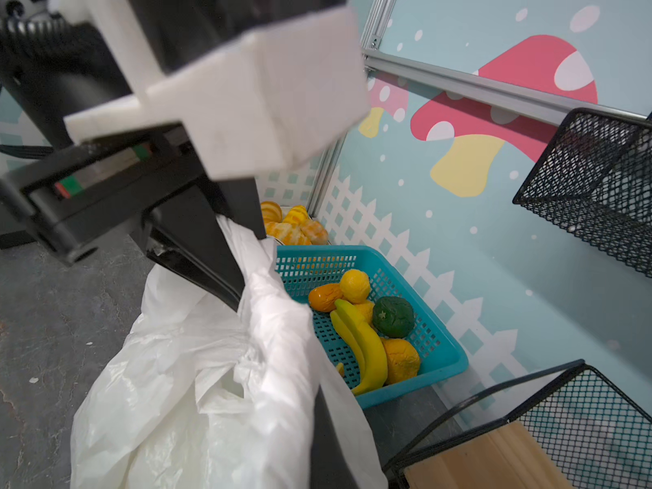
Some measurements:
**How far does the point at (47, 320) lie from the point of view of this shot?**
~34.0cm.

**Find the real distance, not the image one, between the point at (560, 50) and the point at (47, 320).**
~77.9cm.

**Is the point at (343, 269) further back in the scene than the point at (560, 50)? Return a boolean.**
True

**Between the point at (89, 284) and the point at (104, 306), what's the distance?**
~5.4cm.

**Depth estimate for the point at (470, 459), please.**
~24.1cm.

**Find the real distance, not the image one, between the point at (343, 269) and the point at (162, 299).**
~44.3cm.

